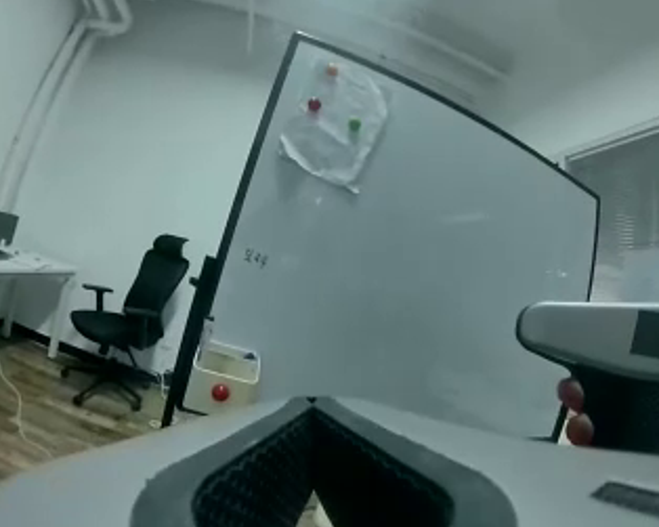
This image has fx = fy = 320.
the spot at (28, 141) distance to camera: 1.8 metres
the whiteboard at pixel (422, 273) camera distance: 0.7 metres
